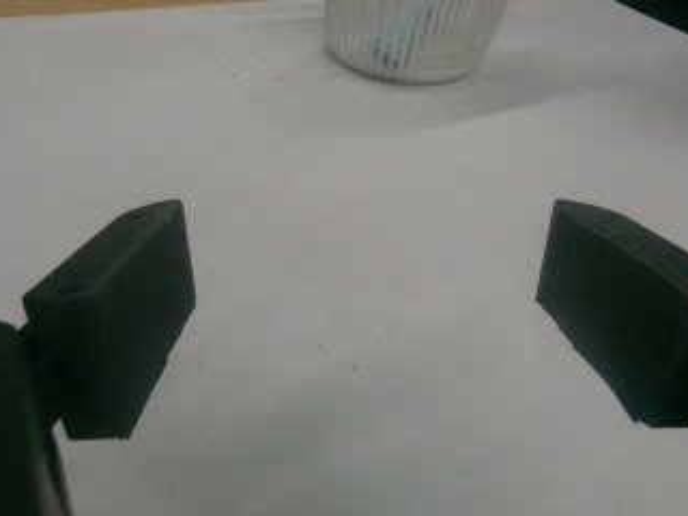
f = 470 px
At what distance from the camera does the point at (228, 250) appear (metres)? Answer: About 0.197 m
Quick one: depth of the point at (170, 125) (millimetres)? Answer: About 254 mm
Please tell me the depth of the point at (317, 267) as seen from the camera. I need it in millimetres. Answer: About 198 mm
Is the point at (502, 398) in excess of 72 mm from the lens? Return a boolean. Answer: True
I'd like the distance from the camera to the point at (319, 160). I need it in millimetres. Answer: About 253 mm
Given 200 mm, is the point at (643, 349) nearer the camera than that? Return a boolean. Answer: True
